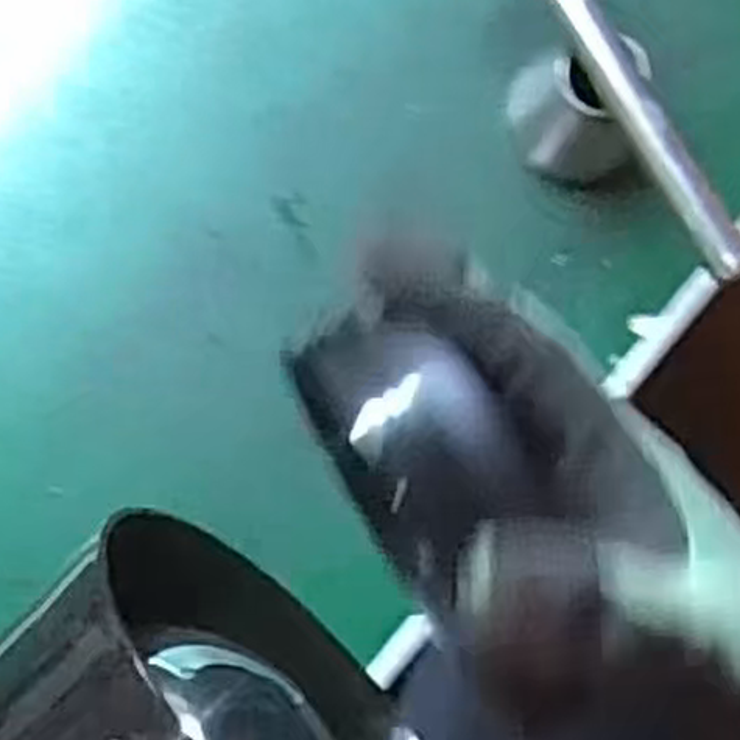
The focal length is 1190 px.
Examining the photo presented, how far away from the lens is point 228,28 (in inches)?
21.90

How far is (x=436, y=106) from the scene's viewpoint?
0.56 m

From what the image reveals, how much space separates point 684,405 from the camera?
662 mm

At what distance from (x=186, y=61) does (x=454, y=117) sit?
12.5 cm

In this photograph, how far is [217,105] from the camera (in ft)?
1.81

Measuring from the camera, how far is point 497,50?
56.3 centimetres

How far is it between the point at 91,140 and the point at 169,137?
0.04 meters

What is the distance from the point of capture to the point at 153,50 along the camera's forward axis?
0.55m

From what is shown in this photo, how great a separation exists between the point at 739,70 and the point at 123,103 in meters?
0.31

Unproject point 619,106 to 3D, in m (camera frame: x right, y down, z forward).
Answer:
(0.103, -0.108, 0.503)

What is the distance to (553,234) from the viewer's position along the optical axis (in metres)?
0.56

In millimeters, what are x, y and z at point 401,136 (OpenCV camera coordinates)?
(14, -107, 559)

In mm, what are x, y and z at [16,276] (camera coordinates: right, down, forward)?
(-157, -41, 531)

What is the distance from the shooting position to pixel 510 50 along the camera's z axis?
1.848 feet

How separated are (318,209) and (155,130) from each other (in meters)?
0.08

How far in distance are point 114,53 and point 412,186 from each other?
0.15 meters

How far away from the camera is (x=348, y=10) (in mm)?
563

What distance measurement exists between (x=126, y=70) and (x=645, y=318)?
261 mm
